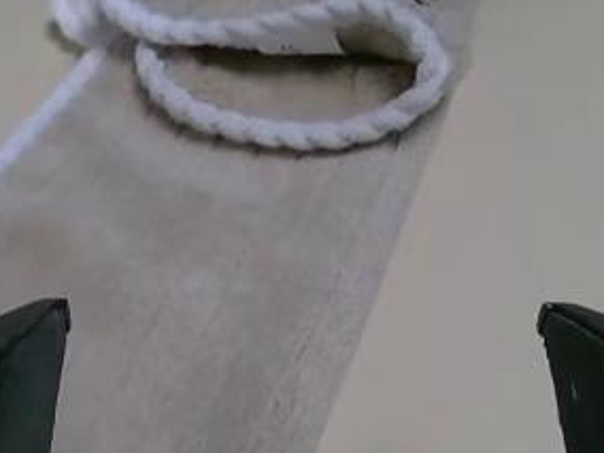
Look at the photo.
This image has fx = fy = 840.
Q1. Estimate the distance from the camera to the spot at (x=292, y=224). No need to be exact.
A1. roughly 9 inches

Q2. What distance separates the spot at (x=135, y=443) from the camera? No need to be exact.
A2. roughly 7 inches

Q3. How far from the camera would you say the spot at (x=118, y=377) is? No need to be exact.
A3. roughly 8 inches

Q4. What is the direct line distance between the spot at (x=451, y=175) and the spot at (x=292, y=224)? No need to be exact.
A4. roughly 2 inches

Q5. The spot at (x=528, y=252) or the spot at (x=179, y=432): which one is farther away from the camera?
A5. the spot at (x=528, y=252)

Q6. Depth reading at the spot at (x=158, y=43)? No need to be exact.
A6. roughly 11 inches

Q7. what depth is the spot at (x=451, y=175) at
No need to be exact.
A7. roughly 10 inches

